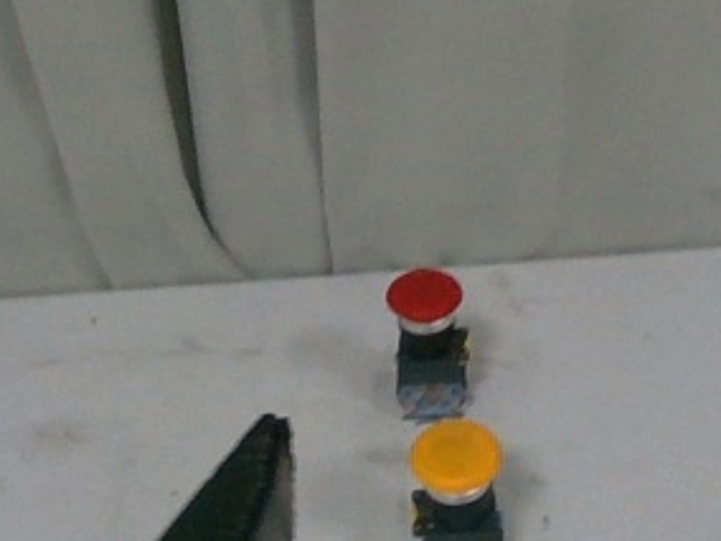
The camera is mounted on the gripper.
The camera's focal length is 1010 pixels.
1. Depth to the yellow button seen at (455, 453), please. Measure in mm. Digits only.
409
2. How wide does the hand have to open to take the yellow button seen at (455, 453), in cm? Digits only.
3.6
